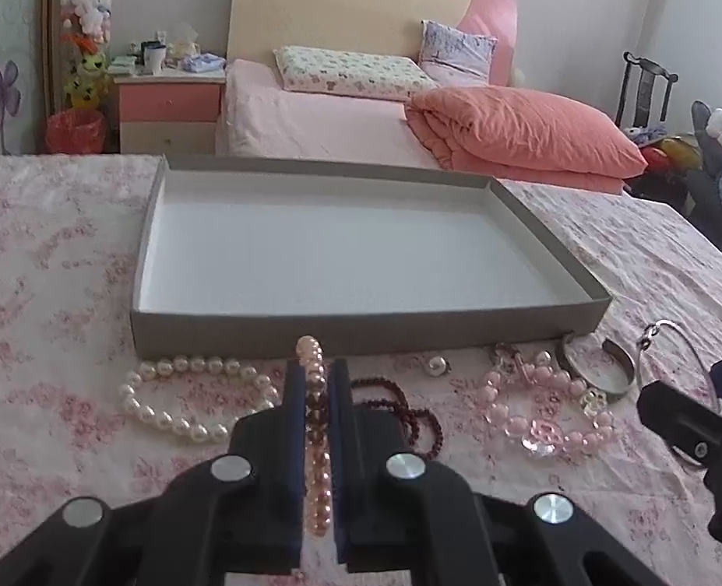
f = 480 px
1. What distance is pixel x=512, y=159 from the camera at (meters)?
1.248
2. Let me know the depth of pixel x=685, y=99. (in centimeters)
225.8
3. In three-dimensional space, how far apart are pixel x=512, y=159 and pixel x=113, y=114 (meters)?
1.632
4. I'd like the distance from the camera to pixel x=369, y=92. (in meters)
1.784
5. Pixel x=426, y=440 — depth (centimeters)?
24.0
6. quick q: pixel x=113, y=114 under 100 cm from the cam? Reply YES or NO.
NO.
